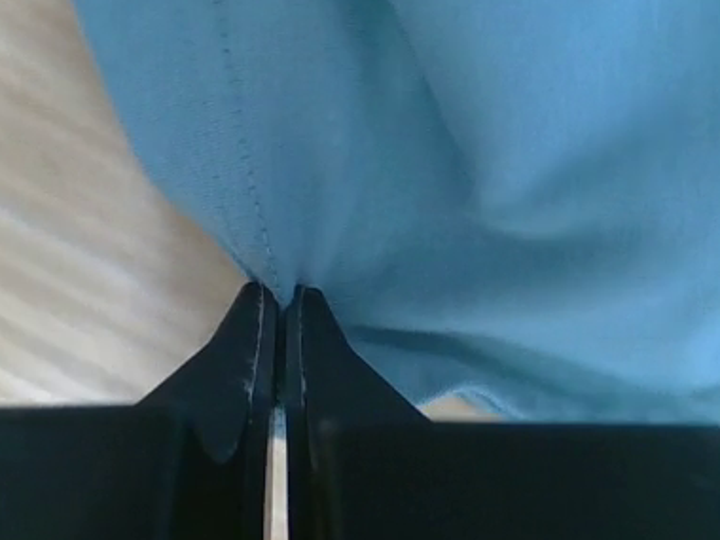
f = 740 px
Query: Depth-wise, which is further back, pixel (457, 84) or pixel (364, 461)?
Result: Pixel (457, 84).
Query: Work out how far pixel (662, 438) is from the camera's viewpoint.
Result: Approx. 3.7 cm.
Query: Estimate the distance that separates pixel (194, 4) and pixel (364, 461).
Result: Approx. 10.9 cm.
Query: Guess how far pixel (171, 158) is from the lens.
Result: Approx. 13.5 cm.
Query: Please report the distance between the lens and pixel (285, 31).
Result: Approx. 12.9 cm.
